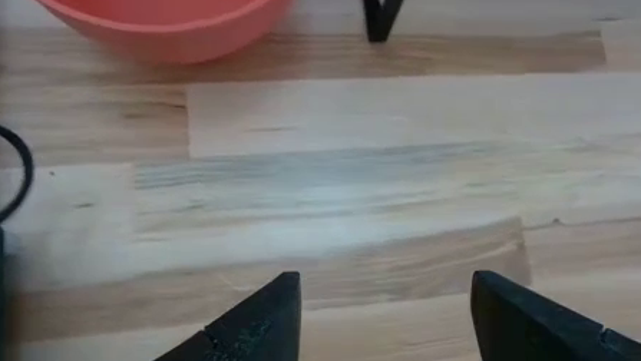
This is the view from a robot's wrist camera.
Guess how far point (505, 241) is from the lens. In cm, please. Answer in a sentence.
Point (505, 241) appears at a camera distance of 26.7 cm.
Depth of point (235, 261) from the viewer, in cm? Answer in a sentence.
In this image, the depth of point (235, 261) is roughly 24.9 cm.
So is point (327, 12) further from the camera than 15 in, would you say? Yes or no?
no
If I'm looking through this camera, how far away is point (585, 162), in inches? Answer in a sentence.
Point (585, 162) lies at roughly 11.3 in from the camera.
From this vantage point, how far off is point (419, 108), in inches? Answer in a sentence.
Looking through the camera, point (419, 108) is about 11.3 in away.
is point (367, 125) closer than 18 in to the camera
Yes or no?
yes
